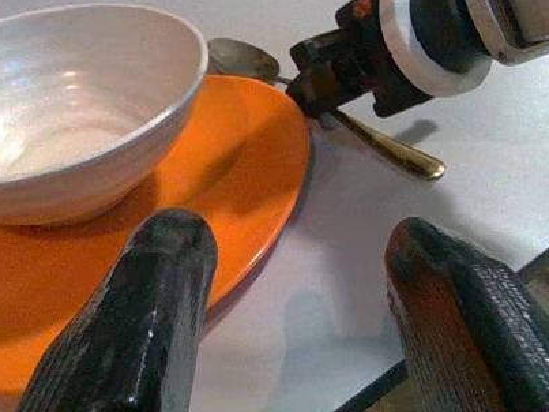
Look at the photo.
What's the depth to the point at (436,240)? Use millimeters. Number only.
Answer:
86
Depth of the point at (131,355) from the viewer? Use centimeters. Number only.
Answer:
6.1
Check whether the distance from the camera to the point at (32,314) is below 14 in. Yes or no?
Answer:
yes
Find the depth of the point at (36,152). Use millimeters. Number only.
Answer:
263
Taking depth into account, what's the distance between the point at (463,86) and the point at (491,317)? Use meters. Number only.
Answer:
0.191
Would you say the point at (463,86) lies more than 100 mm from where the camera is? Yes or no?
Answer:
yes
